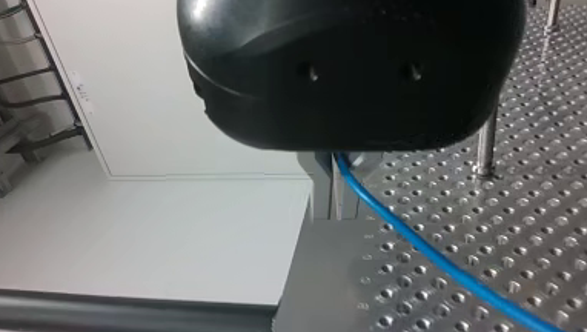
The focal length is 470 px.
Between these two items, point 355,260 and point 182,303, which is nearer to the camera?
point 355,260

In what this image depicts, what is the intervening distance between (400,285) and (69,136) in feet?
6.101

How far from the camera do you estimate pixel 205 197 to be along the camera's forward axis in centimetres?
154.1

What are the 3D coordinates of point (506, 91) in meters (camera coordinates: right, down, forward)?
(0.212, -0.074, 0.467)

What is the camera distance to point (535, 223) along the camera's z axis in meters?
0.305

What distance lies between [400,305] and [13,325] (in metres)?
0.280

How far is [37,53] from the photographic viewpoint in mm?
1722

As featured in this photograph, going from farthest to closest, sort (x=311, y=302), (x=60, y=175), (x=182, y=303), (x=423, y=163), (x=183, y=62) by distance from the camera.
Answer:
(x=60, y=175)
(x=183, y=62)
(x=423, y=163)
(x=182, y=303)
(x=311, y=302)

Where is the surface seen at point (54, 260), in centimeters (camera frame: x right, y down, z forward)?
(-70.2, 27.8, 137.8)

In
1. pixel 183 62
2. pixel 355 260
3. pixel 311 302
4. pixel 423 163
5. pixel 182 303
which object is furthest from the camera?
pixel 183 62

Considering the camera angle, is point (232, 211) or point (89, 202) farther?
point (89, 202)

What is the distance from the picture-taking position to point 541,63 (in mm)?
511

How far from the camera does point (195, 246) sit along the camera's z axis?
1337 millimetres

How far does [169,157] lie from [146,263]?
42.7 cm

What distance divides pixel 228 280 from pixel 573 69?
0.944 m

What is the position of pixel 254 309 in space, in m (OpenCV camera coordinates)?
(-0.026, 0.097, 0.312)

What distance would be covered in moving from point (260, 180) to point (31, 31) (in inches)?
38.00

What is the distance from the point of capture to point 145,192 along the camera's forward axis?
63.49 inches

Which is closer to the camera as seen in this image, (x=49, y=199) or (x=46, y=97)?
(x=49, y=199)

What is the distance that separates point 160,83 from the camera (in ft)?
4.737

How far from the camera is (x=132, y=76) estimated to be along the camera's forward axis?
1448mm

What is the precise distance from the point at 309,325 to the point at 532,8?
0.607m

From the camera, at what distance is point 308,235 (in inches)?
12.80
